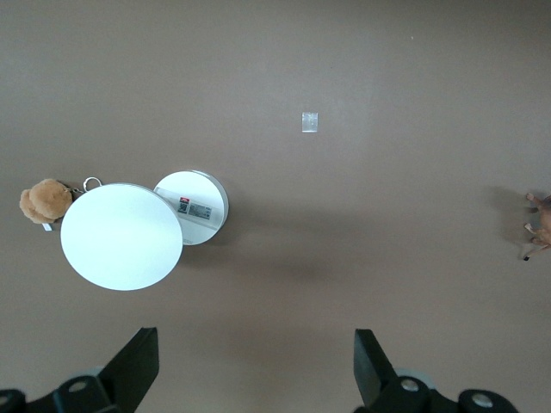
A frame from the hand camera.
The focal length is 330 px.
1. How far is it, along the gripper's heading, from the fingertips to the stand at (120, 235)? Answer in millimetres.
177mm
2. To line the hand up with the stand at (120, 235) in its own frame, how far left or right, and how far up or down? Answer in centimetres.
Left: 15.1cm and up: 2.1cm
